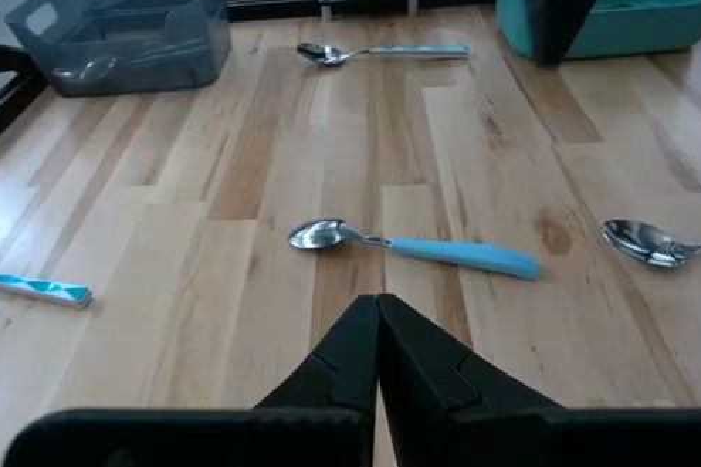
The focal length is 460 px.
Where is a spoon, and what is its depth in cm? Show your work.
Position in the image: (321, 233)
Edge pixels: (292, 230), (538, 263)
Size in the image = √((538 - 292)² + (263 - 230)²) = 248 px
True size ≈ 15.5 cm
Distance = focal length · true size / size in the image = 460 · 15.5 / 248 = 28.8 cm
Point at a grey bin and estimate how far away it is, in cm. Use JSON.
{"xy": [146, 20], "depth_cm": 57.8}
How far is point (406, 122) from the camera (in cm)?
39.5
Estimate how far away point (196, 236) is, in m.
0.319
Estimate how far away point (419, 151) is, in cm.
36.6
